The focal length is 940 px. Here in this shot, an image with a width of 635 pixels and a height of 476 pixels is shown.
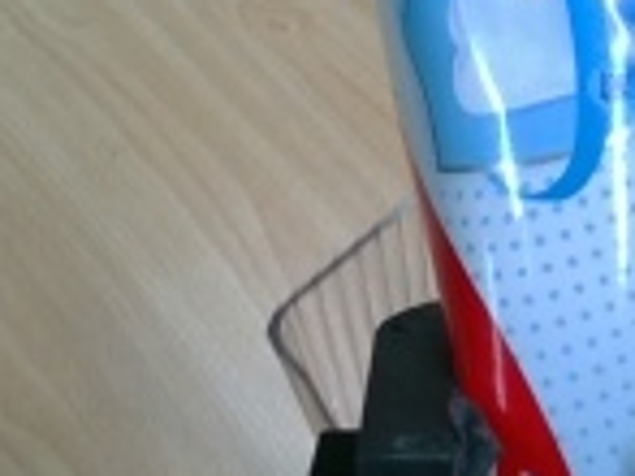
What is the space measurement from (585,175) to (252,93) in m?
0.334

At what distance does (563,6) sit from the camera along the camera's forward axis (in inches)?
2.89

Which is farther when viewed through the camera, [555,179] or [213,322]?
[213,322]

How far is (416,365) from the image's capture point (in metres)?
0.088

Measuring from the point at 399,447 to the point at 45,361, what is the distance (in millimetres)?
282

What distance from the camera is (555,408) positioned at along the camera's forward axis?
75 mm

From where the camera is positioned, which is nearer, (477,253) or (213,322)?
(477,253)

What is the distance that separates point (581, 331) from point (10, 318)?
30.3 centimetres

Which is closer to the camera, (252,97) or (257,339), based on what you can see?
(257,339)

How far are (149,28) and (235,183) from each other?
0.099 m

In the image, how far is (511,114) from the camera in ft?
0.245

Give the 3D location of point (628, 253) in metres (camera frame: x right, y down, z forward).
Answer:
(0.026, 0.001, 0.075)

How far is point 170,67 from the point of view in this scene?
1.362 feet

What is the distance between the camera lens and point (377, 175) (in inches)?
14.41

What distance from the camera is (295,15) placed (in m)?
0.425

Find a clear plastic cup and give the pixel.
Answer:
[334,313]

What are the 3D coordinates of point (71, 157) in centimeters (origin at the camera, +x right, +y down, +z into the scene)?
(-9.4, -3.0, 39.1)

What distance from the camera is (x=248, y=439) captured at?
30.8 cm
